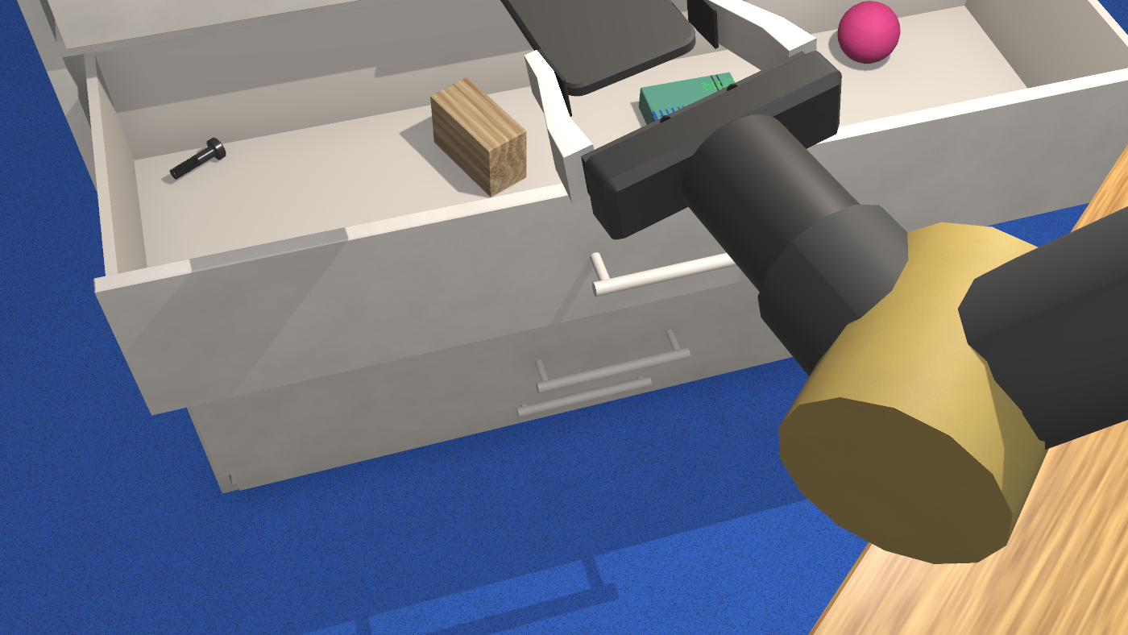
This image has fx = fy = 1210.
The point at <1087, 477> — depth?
around 23.8 in
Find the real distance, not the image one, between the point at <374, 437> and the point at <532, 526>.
around 9.9 in
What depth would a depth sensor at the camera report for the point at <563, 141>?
around 20.8 in
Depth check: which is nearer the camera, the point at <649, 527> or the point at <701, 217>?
the point at <701, 217>
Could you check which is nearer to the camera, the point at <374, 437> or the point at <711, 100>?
the point at <711, 100>
